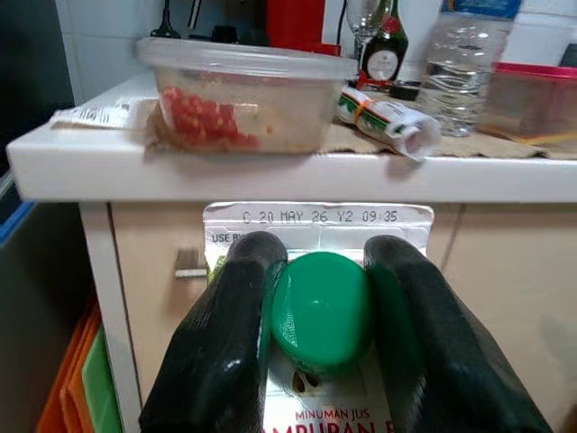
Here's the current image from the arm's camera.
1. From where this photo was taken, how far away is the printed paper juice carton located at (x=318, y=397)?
The printed paper juice carton located at (x=318, y=397) sits about 8.8 cm away.
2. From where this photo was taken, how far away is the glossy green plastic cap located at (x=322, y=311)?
The glossy green plastic cap located at (x=322, y=311) sits about 8.5 cm away.
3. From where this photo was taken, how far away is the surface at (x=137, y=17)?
The surface at (x=137, y=17) sits about 64.2 cm away.
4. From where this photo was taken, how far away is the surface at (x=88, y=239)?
The surface at (x=88, y=239) sits about 25.8 cm away.
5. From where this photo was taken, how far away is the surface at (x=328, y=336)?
The surface at (x=328, y=336) sits about 8.2 cm away.
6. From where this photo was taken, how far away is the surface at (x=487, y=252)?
The surface at (x=487, y=252) sits about 34.6 cm away.
